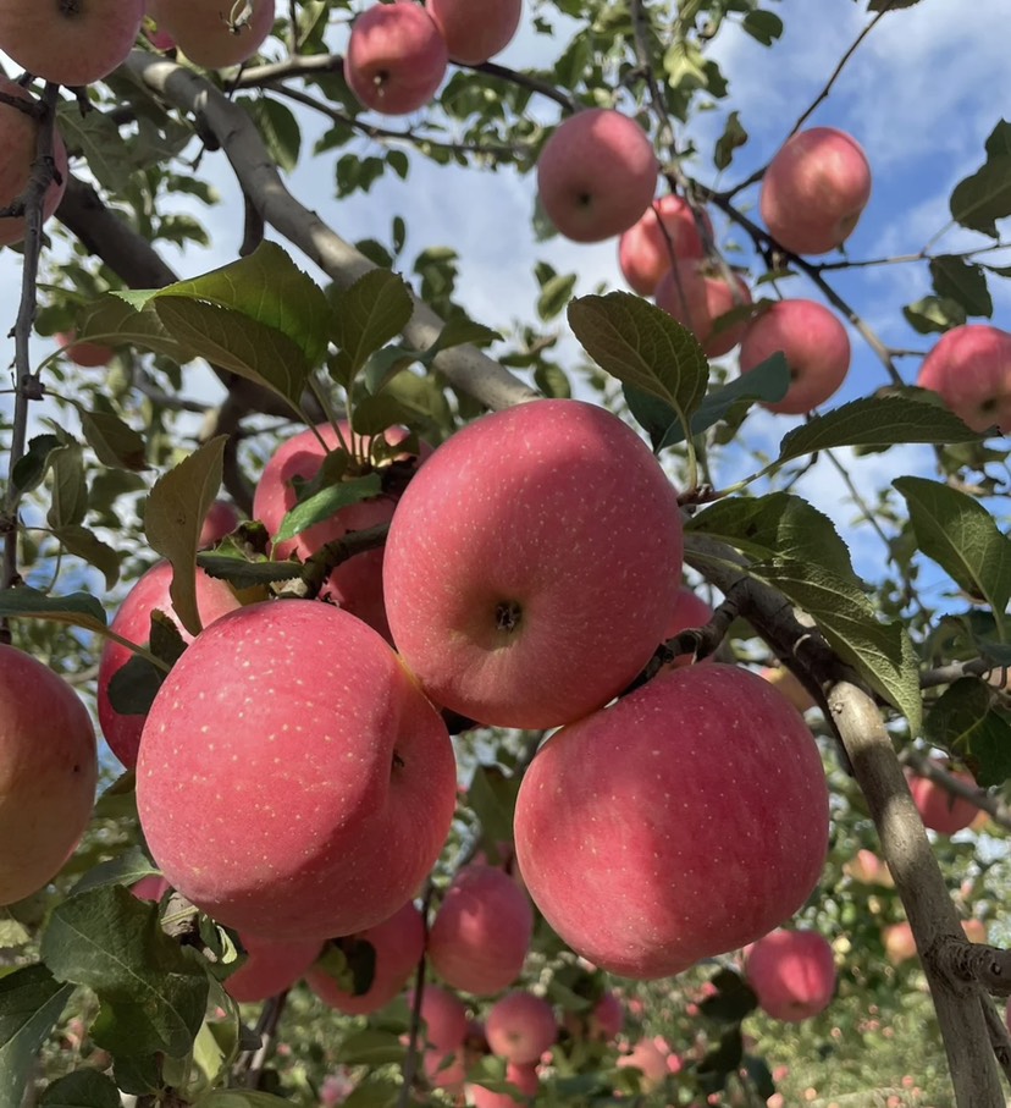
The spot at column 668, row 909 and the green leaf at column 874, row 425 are one hundred forty-three millimetres apart.
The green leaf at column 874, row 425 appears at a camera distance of three hundred sixty millimetres.
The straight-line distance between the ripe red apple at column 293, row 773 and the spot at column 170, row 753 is thirty-four millimetres.
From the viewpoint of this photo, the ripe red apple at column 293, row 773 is three hundred seventeen millimetres away.
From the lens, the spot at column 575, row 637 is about three hundred thirty-three millimetres away.
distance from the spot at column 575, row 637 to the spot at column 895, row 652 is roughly eighty-six millimetres
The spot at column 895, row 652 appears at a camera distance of three hundred forty-four millimetres.
